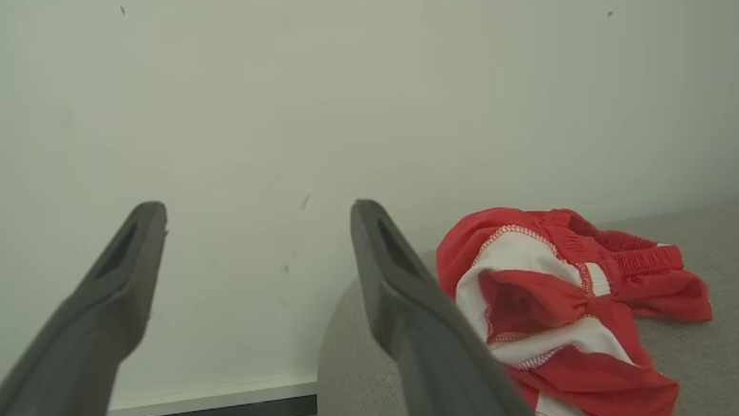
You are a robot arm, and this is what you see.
Checking the surface at (x=129, y=337) against the surface at (x=35, y=305), the one with less depth is the surface at (x=129, y=337).
Measured from the camera, the surface at (x=280, y=167) sits behind the surface at (x=515, y=269) by 264 millimeters.
Comparing how far the surface at (x=520, y=339) and the surface at (x=575, y=111) are from the camera, the farther is the surface at (x=575, y=111).
In camera coordinates, the surface at (x=494, y=139) has a depth of 607 millimeters.
